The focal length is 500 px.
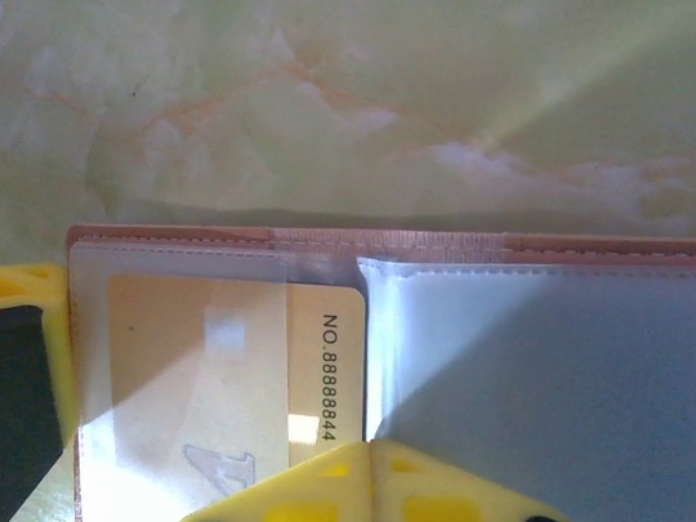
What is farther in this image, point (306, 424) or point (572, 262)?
point (306, 424)

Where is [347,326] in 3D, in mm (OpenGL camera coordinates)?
(0, -13, -98)

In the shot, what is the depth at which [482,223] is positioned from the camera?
0.290ft

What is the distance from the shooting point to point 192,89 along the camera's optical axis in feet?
0.355

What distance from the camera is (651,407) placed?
0.080 metres

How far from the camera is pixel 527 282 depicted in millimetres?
85

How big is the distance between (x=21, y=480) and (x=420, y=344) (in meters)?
0.082

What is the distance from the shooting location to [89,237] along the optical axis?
11.6 cm

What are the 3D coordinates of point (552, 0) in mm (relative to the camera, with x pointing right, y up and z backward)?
(33, 43, -81)

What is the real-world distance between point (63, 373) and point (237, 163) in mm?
55

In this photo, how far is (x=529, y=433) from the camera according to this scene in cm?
8.7

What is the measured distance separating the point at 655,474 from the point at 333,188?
7.5 cm

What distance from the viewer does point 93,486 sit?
0.128 meters

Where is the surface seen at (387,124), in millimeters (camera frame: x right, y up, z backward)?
(7, 25, -93)

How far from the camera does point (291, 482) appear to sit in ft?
0.245

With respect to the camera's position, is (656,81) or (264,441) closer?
(656,81)

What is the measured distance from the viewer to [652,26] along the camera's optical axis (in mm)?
76

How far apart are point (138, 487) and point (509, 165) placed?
11.3 cm

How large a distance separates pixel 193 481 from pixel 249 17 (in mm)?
102

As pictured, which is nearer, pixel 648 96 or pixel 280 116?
pixel 648 96

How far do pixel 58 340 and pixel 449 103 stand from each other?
0.284 ft
